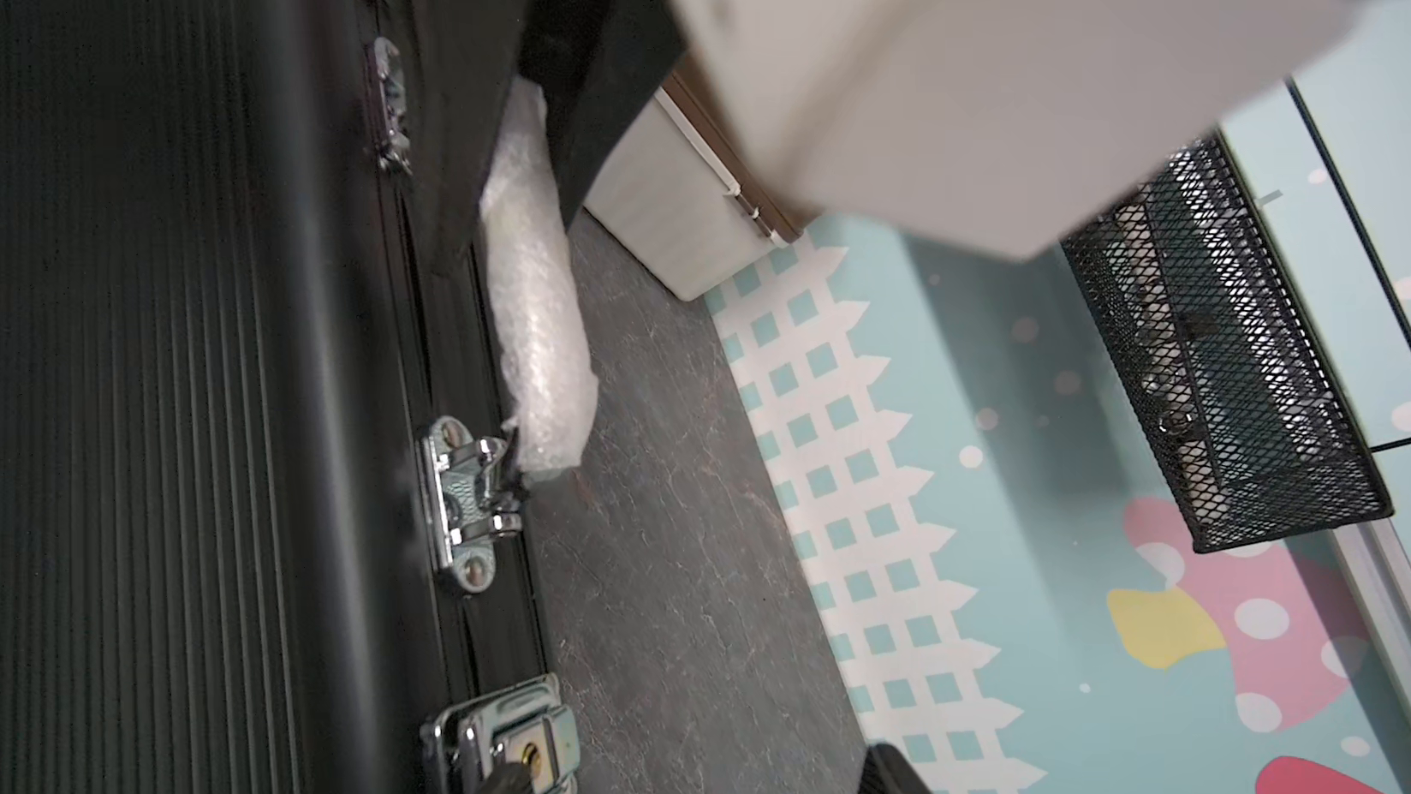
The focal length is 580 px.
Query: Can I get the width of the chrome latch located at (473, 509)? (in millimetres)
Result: 18 mm
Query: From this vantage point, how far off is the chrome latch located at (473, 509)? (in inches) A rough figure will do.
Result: 5 in
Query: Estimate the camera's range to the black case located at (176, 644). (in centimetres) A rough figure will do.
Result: 10 cm
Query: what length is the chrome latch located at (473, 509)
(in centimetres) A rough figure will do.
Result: 3 cm
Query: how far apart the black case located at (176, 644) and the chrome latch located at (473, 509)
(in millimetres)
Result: 54 mm
